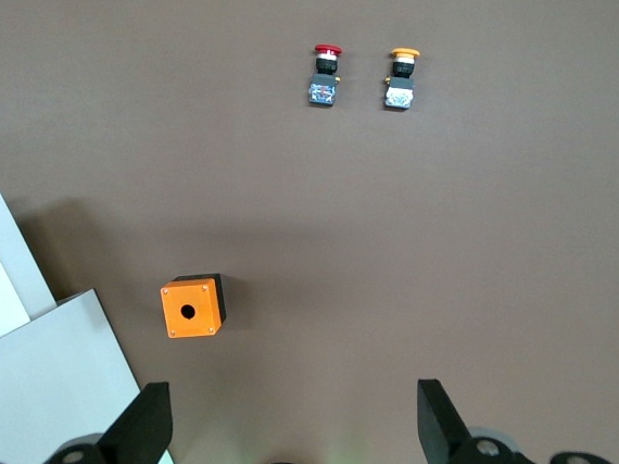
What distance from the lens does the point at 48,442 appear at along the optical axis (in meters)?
0.499

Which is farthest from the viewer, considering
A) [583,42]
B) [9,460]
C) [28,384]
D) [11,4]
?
[11,4]

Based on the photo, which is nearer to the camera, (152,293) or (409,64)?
(409,64)

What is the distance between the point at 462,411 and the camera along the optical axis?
67.8 centimetres

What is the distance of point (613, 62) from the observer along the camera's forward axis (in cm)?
56.9

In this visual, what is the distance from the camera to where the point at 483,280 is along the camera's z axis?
0.637m

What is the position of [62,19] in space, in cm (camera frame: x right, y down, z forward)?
(-36.0, -31.1, 62.0)

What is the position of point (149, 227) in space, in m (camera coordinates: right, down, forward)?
(-0.251, -0.007, 0.665)

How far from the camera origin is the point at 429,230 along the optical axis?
631mm

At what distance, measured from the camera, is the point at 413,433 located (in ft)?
2.269

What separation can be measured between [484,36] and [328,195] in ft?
1.022

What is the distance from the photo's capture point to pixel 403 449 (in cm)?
69.8

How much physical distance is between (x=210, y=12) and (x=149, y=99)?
0.503 feet

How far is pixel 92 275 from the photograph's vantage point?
68.7cm

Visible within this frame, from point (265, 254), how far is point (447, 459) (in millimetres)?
556

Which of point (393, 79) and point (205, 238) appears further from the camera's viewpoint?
point (205, 238)

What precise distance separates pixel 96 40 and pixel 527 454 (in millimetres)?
942

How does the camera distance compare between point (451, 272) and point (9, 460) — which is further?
point (451, 272)

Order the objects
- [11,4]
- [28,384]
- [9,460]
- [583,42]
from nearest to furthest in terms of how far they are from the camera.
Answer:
[9,460] → [28,384] → [583,42] → [11,4]

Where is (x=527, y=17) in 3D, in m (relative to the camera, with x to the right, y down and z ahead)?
(0.300, -0.295, 0.568)

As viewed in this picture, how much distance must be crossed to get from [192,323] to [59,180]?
1.016 feet

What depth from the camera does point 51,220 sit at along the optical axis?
2.216ft

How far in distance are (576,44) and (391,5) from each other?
0.858ft
